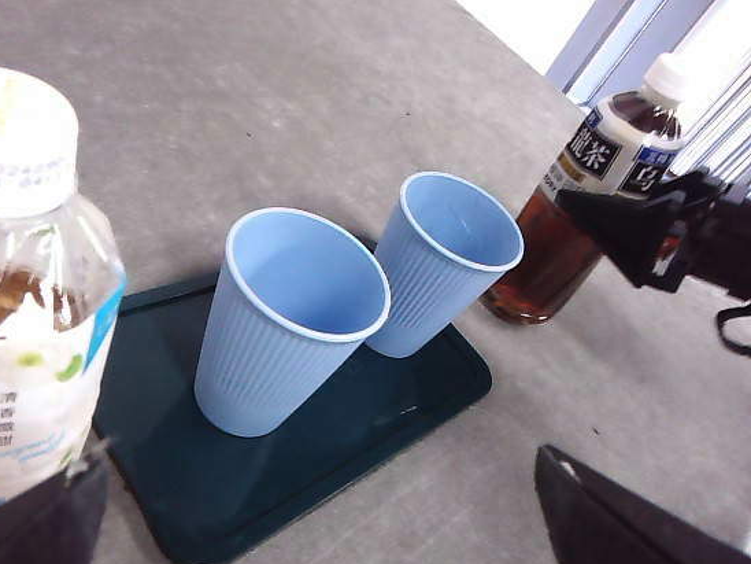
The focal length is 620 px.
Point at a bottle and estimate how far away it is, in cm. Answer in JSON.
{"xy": [628, 142], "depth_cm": 37.8}
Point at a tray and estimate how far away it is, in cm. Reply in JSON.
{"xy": [213, 491], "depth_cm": 31.9}
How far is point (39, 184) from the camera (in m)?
0.136
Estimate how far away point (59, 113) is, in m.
0.138
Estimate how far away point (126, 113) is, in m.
0.489
